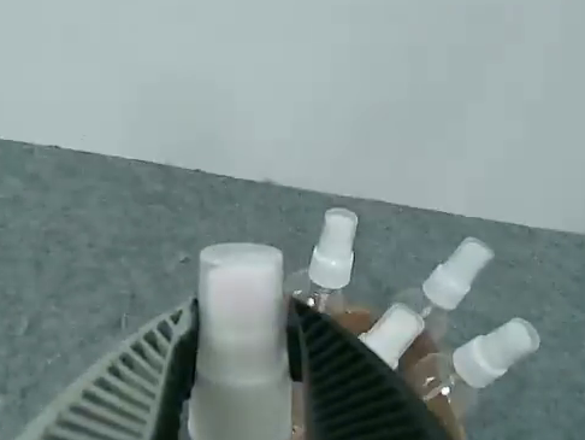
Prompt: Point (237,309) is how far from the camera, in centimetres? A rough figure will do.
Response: Approximately 12 centimetres.

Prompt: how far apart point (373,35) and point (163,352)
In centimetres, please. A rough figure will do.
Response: Approximately 50 centimetres.

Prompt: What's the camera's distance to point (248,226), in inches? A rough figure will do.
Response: Approximately 22 inches.

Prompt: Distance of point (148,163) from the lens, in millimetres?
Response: Approximately 573 millimetres.

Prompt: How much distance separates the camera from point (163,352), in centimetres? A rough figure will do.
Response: Approximately 11 centimetres.

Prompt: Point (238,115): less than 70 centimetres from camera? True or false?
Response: True.

